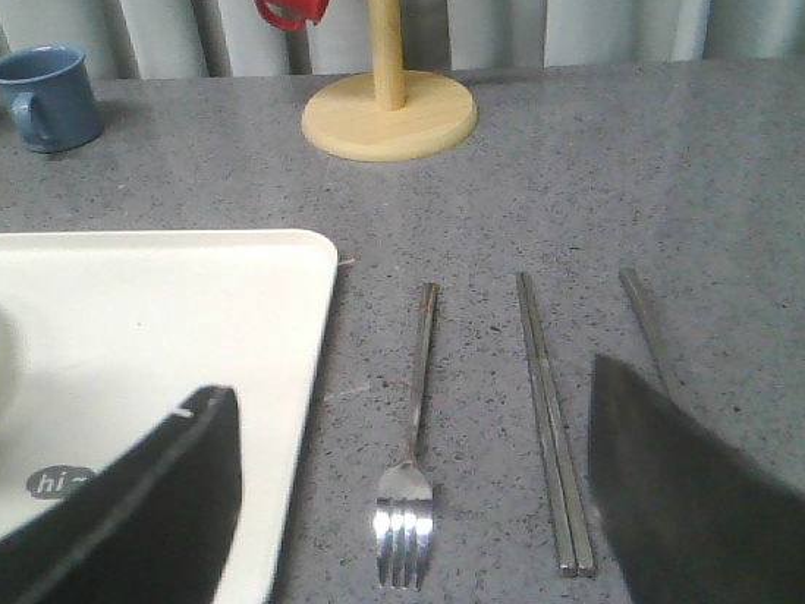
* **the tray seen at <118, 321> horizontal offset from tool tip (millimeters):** 173 to the left
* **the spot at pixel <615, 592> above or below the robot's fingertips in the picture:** below
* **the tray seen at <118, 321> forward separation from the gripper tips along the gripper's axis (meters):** 0.282
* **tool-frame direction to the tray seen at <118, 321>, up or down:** down
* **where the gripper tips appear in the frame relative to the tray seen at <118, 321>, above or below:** below
